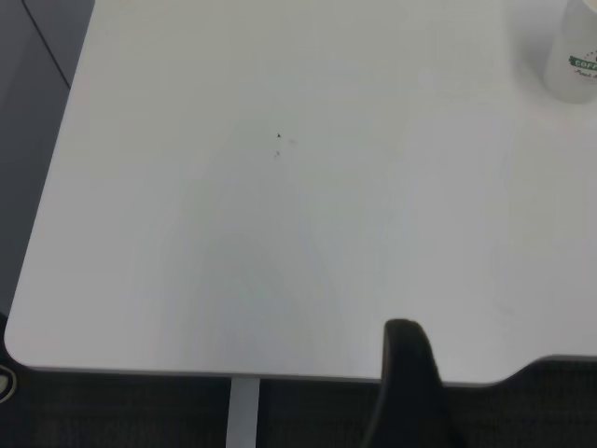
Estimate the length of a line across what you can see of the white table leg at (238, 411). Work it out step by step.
Real size ≈ 6.3 cm
Endpoints: (228, 411), (256, 413)
Apparent size = √((256 - 228)² + (413 - 411)²) = 28 px
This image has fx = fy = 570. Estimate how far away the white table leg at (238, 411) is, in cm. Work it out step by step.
Distance from the camera = focal length · real size / apparent size = 570 · 6.3 / 28 = 128.2 cm
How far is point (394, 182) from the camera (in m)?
0.564
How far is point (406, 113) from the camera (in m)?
0.600
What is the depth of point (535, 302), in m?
0.508
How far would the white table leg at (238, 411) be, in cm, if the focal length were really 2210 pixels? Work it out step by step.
Distance from the camera = focal length · real size / apparent size = 2210 · 6.3 / 28 = 497.2 cm
